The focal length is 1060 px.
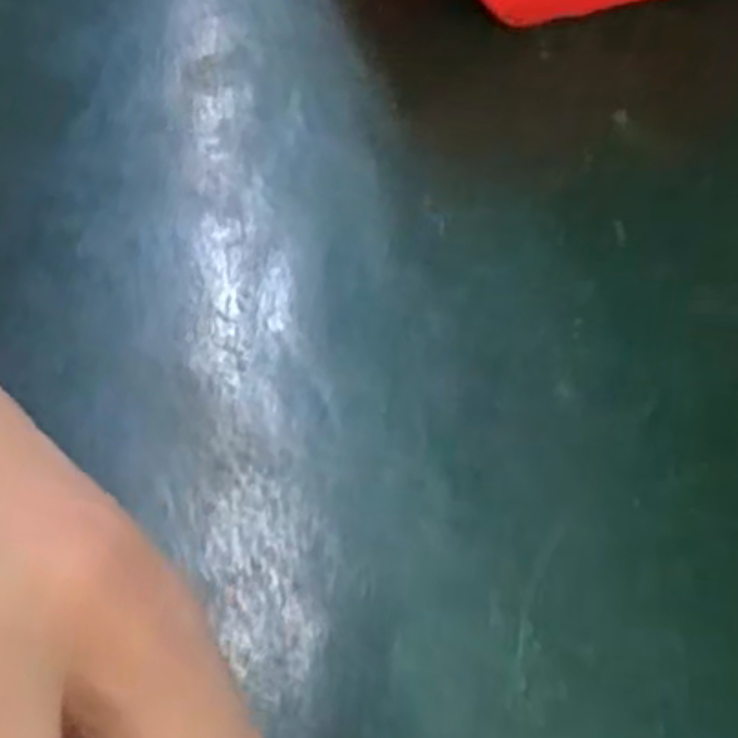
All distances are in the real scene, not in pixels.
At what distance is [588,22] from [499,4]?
1.05 inches

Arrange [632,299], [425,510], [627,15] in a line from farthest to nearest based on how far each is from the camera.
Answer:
[627,15] > [632,299] > [425,510]

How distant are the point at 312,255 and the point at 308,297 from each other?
0.011 metres

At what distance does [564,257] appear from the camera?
24.5cm

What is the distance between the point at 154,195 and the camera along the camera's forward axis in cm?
23.6

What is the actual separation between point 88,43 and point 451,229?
0.105m

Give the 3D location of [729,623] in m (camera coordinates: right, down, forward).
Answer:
(0.066, 0.046, 0.213)

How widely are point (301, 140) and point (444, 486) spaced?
3.62 inches

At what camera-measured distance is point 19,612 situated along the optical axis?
110 millimetres

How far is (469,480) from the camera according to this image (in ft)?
0.717

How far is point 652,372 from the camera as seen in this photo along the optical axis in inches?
9.23

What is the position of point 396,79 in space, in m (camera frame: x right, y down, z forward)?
(0.007, -0.074, 0.266)

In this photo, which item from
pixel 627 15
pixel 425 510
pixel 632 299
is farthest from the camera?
pixel 627 15

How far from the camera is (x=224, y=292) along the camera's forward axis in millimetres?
226

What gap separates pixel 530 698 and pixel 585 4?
16.8 cm

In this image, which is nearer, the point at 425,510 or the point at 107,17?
the point at 425,510

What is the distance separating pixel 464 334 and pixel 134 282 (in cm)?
7.2

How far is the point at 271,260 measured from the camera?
23.3 cm

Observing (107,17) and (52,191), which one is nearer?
(52,191)

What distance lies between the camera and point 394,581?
20.7 cm

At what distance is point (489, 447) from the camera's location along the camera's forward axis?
22.2 centimetres

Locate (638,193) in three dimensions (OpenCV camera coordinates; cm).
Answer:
(6.3, -4.2, 25.6)

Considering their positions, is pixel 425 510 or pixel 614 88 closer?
pixel 425 510
